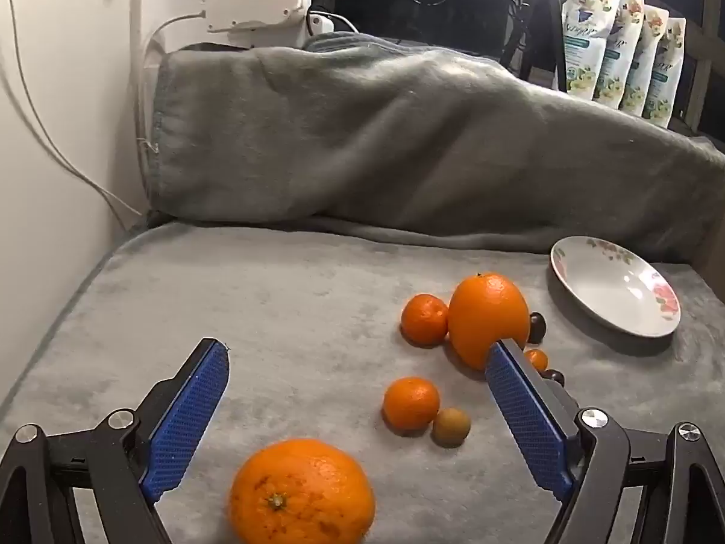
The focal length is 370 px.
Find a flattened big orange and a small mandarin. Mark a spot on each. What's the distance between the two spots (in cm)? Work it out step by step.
Flattened big orange: at (302, 502), depth ≈ 13.3 cm
Small mandarin: at (423, 319), depth ≈ 28.0 cm
Difference across the image ≈ 9.4 cm
Depth difference = 28.0 - 13.3 = 14.7 cm
Distance = √(difference across the image² + depth difference²) = √(9.4² + 14.7²) = 17.4 cm
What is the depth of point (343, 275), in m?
0.35
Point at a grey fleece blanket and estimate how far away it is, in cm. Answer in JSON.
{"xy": [257, 312], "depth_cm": 30.1}
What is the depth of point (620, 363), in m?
0.27
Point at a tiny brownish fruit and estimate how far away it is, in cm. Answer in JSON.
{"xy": [451, 426], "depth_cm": 20.5}
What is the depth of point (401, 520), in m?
0.16
